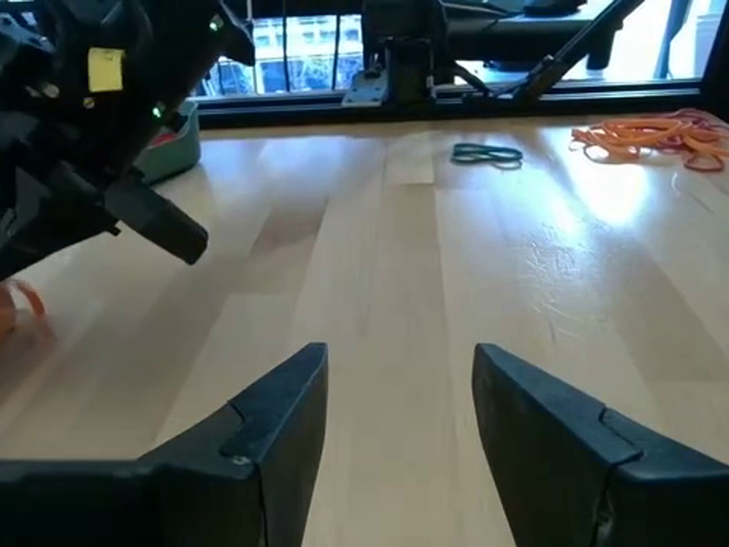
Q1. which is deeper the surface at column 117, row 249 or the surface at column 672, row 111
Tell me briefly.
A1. The surface at column 672, row 111, I'd say.

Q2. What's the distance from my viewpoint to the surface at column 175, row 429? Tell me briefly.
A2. 0.23 m from the camera.

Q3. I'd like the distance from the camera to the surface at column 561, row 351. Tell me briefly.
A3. The camera is 0.26 m from the surface at column 561, row 351.

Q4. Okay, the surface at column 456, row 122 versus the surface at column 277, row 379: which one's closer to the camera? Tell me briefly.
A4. It's the surface at column 277, row 379.

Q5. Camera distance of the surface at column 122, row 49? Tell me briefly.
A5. It's roughly 0.24 m from the lens.

